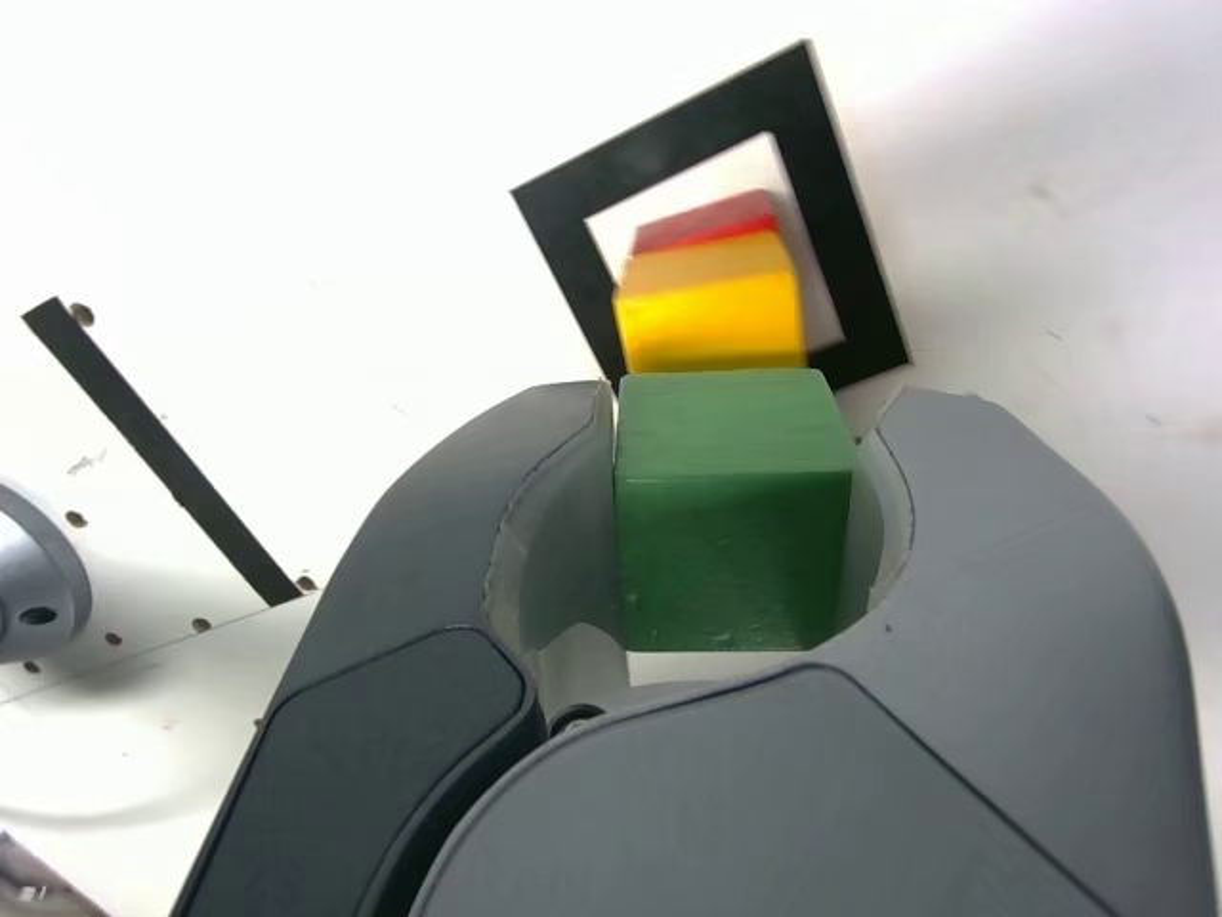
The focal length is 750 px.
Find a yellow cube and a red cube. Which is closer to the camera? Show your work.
Yellow cube: pixel (707, 319), depth ≈ 16.8 cm
Red cube: pixel (703, 222), depth ≈ 21.5 cm
Depths: 16.8 < 21.5
Closer to the camera: yellow cube
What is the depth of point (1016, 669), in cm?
6.0
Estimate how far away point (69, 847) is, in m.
0.452
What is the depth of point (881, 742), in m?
0.056
